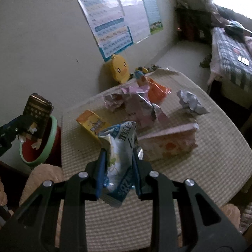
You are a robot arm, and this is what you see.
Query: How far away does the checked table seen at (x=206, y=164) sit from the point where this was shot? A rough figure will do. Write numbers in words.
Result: two hundred twenty-seven millimetres
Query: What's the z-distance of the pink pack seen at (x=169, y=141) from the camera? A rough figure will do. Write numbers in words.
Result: two hundred forty-eight millimetres
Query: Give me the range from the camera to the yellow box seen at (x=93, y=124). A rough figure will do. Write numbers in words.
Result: three hundred thirty-seven millimetres
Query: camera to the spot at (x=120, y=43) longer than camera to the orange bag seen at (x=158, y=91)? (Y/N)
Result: Y
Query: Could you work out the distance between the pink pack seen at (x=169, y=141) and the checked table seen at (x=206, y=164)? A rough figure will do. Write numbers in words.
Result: one hundred seventeen millimetres
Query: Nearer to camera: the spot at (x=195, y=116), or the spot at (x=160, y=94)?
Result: the spot at (x=195, y=116)
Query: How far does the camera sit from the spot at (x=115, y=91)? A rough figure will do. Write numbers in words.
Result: four hundred fifty-one millimetres
